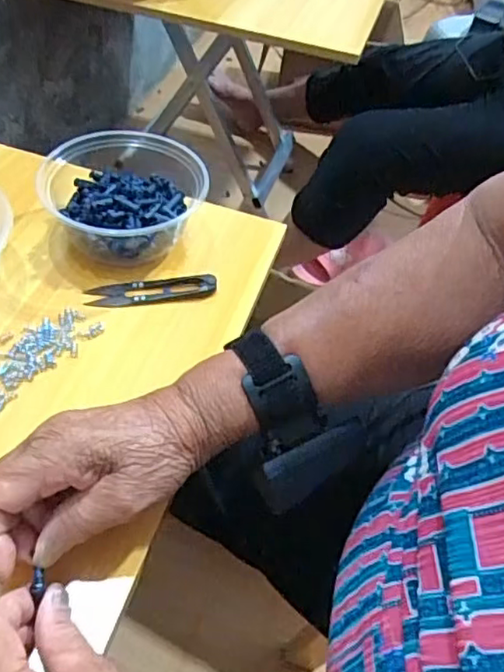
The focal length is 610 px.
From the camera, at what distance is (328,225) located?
979 mm

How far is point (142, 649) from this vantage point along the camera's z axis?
0.779 m

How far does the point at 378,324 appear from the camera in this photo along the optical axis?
1.143 ft

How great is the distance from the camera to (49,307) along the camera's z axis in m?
0.461

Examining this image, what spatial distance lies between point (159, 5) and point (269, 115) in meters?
0.600

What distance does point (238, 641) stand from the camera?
81.5cm

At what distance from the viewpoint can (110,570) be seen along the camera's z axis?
1.159 ft

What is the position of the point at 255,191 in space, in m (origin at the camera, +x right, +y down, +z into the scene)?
(0.006, -0.308, 1.285)

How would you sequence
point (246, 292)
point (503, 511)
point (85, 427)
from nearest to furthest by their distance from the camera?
1. point (503, 511)
2. point (85, 427)
3. point (246, 292)

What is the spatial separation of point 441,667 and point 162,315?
0.998 feet

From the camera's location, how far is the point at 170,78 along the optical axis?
5.341 ft

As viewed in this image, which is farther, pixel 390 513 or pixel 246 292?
pixel 246 292

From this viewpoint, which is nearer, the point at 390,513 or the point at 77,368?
the point at 390,513

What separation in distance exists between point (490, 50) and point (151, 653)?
111.4cm

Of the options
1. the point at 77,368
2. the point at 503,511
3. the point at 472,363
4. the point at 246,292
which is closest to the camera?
the point at 503,511

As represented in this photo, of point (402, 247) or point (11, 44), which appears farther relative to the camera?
point (11, 44)

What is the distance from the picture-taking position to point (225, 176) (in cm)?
142.6

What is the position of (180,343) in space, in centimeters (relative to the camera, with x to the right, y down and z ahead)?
(-5.5, 0.5, 46.9)

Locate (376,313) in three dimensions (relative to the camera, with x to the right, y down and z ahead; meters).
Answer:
(0.068, -0.013, 0.348)

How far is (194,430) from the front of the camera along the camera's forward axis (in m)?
0.342

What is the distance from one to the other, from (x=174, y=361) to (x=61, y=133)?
0.927 meters

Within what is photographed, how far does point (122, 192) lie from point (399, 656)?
371 mm

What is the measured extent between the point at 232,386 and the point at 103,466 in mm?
82
